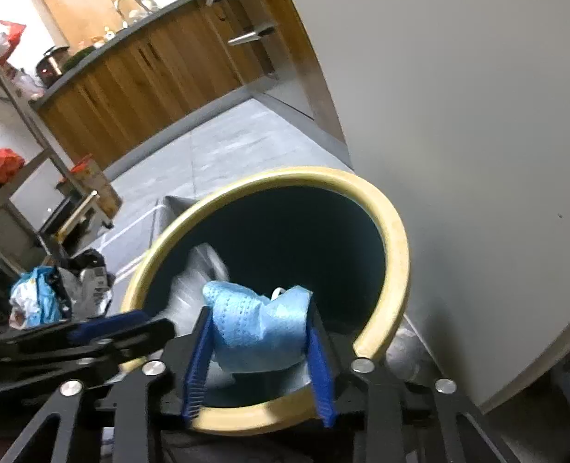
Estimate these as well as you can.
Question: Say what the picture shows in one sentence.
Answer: The picture shows a robotic gripper with a soft light blue item at a dark round bin in an indoor room with wooden cabinets.

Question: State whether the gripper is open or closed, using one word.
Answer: Closed

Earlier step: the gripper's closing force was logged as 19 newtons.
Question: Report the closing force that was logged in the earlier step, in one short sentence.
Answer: The logged closing force was 19 newtons.

Question: So how far is point 401,54 from the point located at 254,326 (cm)?
Answer: 17.9

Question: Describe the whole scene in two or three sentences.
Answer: A black gripper with blue parts holds a crumpled light blue item in front of a round, dark container with a pale yellow rim. The container is on a grey tiled floor beside a plain grey surface. Wooden cabinets and some assorted household items are visible in the background.

